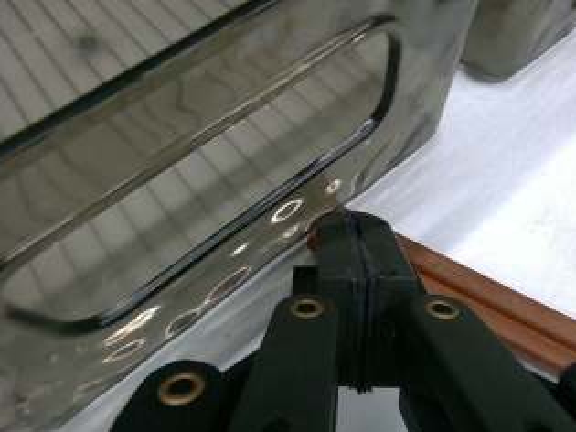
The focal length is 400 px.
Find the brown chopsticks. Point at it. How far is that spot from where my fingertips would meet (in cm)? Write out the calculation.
Where the fingertips would meet: pixel (348, 245), depth ≈ 11.4 cm
Brown chopsticks: pixel (549, 321), depth ≈ 9.0 cm
Forward = object depth - fingertip depth = 9.0 - 11.4 = -2.4 cm
Right of the fingertips ≈ 4.4 cm
Down from the fingertips ≈ 1.6 cm
Distance = √(forward² + right² + down²) = √((-2.4)² + 4.4² + 1.6²) = 5.3 cm
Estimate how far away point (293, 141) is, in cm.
13.6
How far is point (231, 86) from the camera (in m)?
0.058
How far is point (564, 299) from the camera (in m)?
0.111
